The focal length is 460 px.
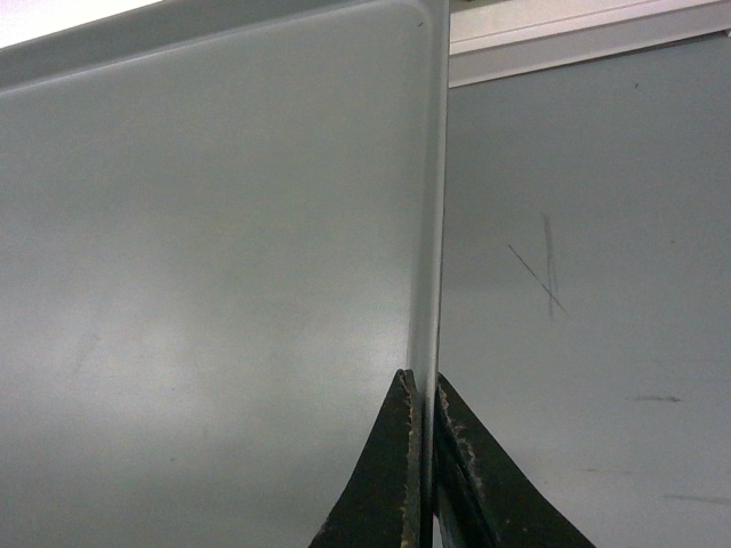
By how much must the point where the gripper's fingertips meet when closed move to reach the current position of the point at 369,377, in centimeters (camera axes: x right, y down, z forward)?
(-1.0, 0.0, 0.9)

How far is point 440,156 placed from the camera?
11.8cm

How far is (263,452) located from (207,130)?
12.1 centimetres

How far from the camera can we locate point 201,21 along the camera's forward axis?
0.614 ft

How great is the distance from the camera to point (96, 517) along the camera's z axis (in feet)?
0.384

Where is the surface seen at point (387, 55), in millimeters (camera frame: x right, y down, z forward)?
(5, -78, 156)

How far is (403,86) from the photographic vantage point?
14.8 centimetres

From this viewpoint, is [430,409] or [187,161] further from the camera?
[187,161]

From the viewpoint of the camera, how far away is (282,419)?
11.4 cm

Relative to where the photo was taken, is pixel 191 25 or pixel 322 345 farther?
pixel 191 25

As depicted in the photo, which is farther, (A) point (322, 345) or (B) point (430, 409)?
(A) point (322, 345)

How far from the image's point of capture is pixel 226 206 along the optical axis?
0.151 meters

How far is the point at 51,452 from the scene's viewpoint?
13.1 cm

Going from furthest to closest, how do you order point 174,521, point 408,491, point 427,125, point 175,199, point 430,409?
point 175,199 > point 427,125 > point 174,521 > point 430,409 > point 408,491

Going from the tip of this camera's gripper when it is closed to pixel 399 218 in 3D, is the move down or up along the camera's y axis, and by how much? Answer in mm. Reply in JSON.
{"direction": "up", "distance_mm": 41}

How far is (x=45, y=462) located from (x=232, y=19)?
17.2cm

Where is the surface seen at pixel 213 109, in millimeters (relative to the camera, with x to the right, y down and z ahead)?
(-62, -67, 176)

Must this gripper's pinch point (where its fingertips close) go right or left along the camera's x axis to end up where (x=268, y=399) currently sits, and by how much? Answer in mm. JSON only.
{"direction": "left", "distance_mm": 36}

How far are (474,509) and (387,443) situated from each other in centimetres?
1.6

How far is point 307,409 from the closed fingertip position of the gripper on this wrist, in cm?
2.9

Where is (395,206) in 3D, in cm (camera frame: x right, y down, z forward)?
(0.6, -2.2, 12.9)

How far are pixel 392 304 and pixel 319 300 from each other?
0.070 ft

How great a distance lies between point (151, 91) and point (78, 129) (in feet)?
0.127

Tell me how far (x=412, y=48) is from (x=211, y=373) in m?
0.122

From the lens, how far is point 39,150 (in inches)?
8.00

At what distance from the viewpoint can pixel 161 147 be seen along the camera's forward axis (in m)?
0.177

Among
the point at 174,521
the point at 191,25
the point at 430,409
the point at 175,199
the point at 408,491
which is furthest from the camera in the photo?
the point at 191,25
